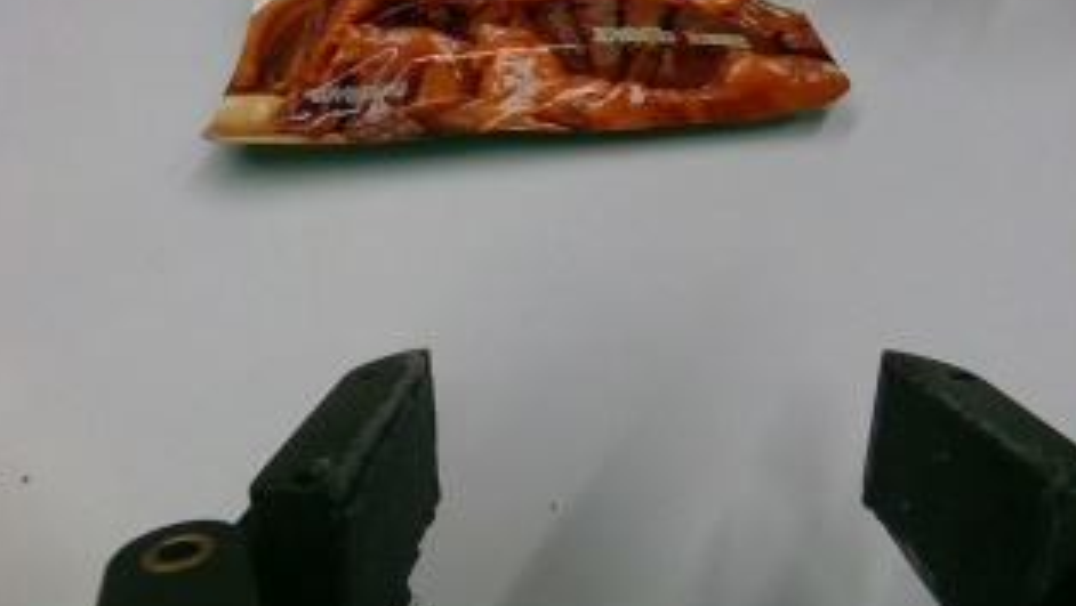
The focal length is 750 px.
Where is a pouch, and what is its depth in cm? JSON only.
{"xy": [532, 49], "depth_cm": 19.9}
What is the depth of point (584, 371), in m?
0.150
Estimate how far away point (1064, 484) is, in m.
0.066
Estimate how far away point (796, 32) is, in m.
0.209
